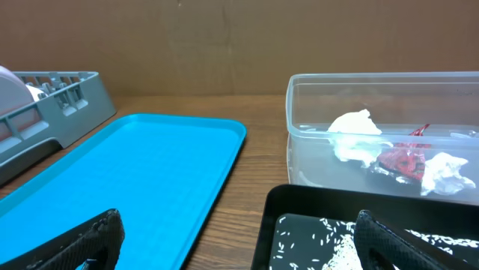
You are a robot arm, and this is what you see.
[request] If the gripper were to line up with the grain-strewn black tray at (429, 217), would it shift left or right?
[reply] right
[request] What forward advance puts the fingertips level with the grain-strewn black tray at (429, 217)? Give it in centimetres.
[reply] about 12.7 centimetres
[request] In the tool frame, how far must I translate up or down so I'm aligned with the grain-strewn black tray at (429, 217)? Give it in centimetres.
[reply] down: 11.6 centimetres
